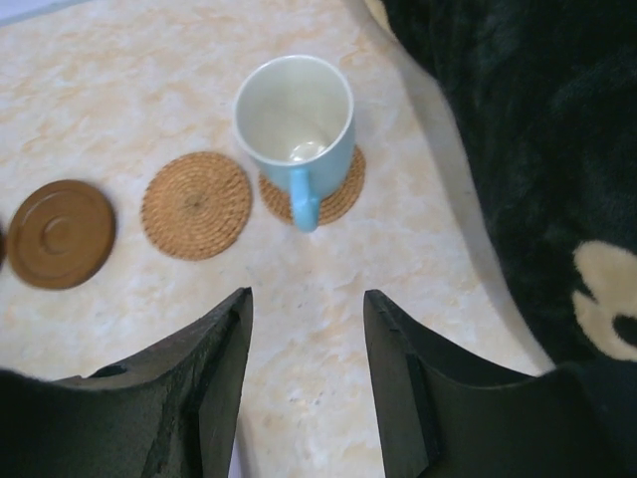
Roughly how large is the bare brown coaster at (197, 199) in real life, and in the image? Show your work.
True span ≈ 10.6 cm
Opposite edges: (179, 258), (214, 152)
Span in pixels = √((214 − 179)² + (258 − 152)²) = 112 px
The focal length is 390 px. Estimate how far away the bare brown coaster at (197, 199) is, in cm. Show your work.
Depth = focal length × true span ÷ span in pixels = 390 × 10.6 ÷ 112 = 36.9 cm
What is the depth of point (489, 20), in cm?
23.3
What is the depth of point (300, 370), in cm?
32.0
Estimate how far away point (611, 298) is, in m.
0.204
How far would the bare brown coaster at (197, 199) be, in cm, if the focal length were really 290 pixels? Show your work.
Depth = focal length × true span ÷ span in pixels = 290 × 10.6 ÷ 112 = 27.4 cm
